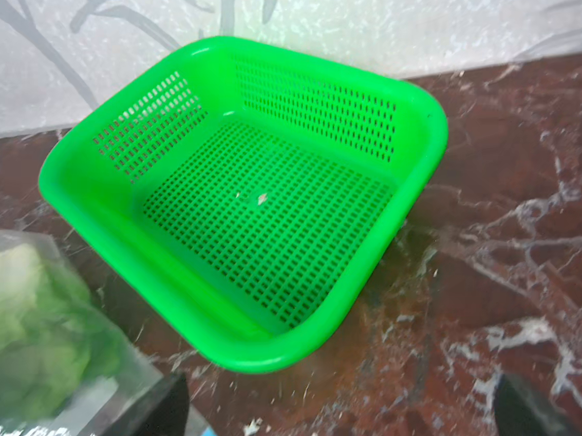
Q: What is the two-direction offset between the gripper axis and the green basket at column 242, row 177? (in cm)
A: The gripper should go 12.3 centimeters left and 8.8 centimeters down.
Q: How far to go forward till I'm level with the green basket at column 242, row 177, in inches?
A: Around 12.8 inches forward.
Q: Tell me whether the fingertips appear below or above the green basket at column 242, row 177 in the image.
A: In the image, the fingertips are below the green basket at column 242, row 177.
